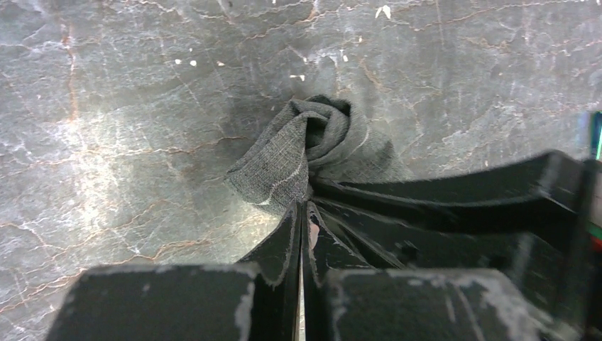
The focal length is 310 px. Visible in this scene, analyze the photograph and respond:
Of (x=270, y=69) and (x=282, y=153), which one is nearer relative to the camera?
(x=282, y=153)

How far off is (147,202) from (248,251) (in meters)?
0.065

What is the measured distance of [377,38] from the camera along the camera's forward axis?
0.196 meters

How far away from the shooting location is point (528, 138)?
0.282 meters

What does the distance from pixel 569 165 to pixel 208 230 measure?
0.547ft

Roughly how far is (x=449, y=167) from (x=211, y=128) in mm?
187

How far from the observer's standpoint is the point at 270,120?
0.179m

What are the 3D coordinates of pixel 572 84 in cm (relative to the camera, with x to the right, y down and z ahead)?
(25.5, -8.4, 29.1)

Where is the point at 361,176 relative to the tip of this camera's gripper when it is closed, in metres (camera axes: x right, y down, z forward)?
(0.030, -0.016, 0.005)

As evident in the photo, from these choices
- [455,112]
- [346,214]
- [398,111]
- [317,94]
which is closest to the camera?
[346,214]

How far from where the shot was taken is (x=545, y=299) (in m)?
0.073

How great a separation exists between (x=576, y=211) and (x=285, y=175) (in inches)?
4.15

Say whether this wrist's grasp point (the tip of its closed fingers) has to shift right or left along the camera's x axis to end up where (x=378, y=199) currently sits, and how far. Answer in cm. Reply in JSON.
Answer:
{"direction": "right", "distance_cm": 3.3}

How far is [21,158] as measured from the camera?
136 mm

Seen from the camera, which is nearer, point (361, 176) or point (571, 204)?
point (571, 204)

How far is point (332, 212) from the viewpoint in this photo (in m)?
0.143

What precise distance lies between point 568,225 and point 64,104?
0.198 metres

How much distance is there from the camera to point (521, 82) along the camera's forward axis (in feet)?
0.856

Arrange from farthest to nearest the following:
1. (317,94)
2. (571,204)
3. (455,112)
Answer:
(455,112)
(317,94)
(571,204)

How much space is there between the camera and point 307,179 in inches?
5.87

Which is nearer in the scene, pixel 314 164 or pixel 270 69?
pixel 314 164

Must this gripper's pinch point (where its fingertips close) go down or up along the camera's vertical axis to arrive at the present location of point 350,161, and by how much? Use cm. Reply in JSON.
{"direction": "up", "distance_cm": 2.4}

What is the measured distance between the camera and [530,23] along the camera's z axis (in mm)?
250

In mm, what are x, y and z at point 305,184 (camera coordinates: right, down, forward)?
(0, 6, 147)

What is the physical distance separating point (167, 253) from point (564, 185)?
18.0 cm

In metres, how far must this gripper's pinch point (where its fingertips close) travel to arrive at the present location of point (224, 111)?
0.069

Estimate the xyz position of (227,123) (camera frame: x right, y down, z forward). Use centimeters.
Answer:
(-4.3, -2.6, 16.9)
